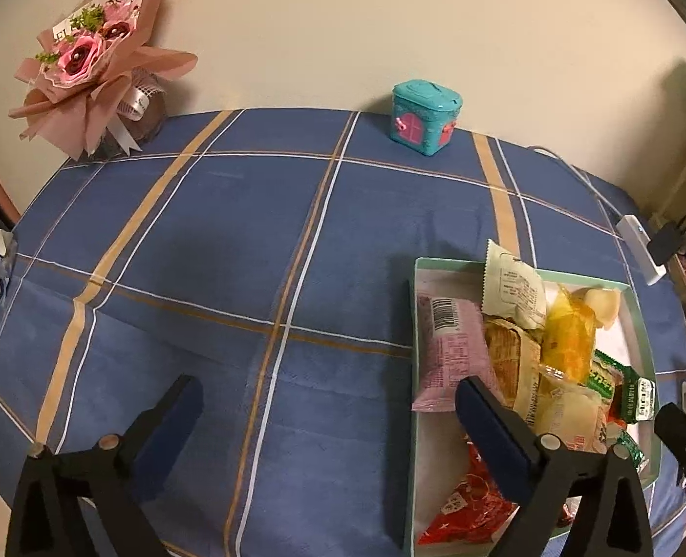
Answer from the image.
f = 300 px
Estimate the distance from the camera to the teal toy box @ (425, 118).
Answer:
330 millimetres
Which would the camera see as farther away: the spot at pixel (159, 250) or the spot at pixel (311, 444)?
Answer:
The spot at pixel (159, 250)
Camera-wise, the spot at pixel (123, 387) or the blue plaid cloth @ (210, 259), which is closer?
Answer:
The spot at pixel (123, 387)
